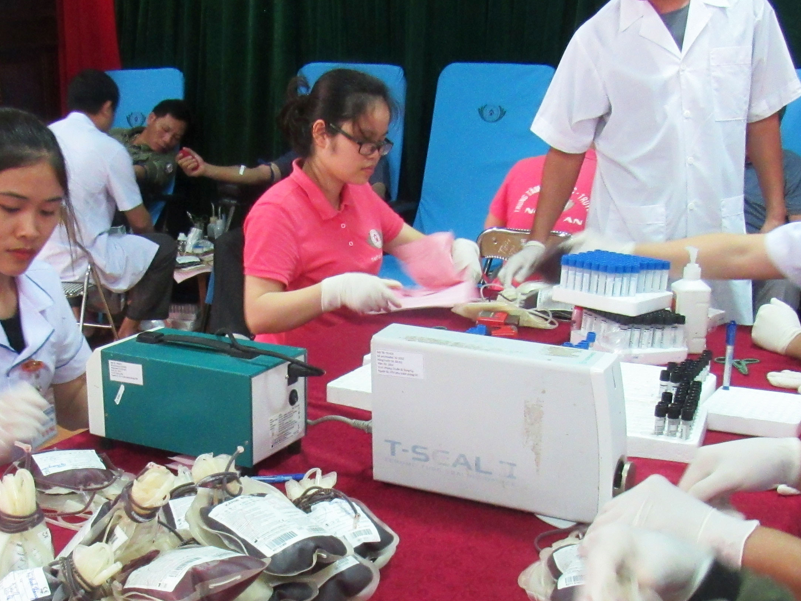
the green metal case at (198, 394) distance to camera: 5.6 ft.
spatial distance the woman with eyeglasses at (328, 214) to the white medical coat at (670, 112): 2.8 ft.
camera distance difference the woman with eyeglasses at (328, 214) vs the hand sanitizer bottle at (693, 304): 1.5 ft.
